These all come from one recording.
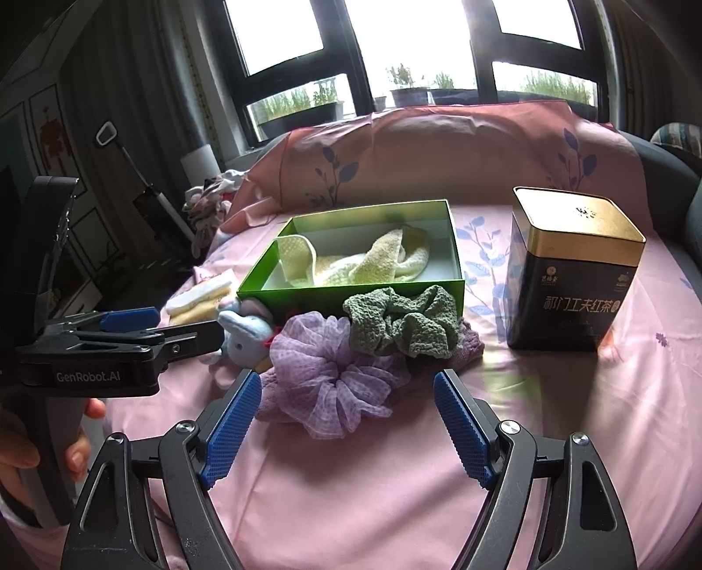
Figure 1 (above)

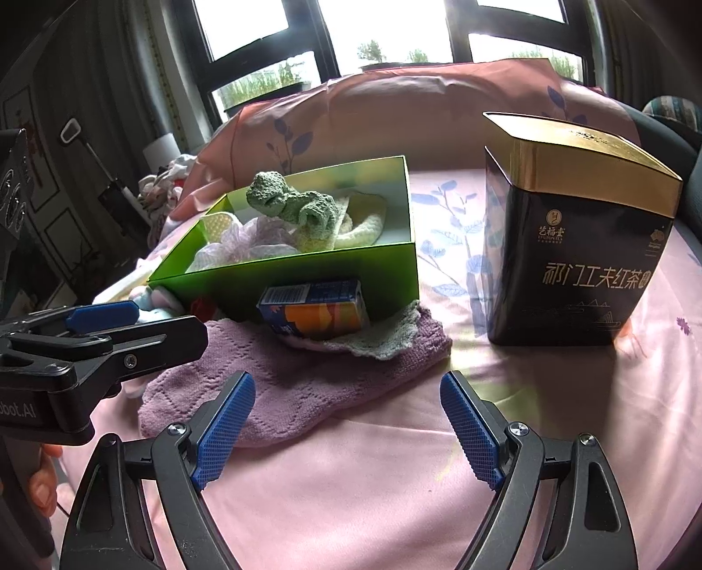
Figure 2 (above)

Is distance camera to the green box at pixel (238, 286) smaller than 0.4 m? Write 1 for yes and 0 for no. 1
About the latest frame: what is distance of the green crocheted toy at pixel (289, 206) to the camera about 0.245 m
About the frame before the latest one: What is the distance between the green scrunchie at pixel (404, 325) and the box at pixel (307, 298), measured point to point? about 0.123 m
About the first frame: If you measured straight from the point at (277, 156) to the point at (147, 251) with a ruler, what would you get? about 1.940 m
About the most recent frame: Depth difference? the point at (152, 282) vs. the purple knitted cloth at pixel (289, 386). about 0.049 m
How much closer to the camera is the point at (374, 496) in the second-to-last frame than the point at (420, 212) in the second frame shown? 0.154 m
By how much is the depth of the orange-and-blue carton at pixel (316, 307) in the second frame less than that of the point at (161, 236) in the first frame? 0.994 m
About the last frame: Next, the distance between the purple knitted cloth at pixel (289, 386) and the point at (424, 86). about 0.567 m
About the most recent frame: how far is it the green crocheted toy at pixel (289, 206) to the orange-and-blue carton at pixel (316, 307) about 0.122 m
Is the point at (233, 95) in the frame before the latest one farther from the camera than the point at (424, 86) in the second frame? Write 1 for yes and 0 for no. 1
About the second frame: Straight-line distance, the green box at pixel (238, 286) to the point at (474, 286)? about 0.206 m
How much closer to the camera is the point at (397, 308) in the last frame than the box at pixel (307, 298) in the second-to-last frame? 0.097 m
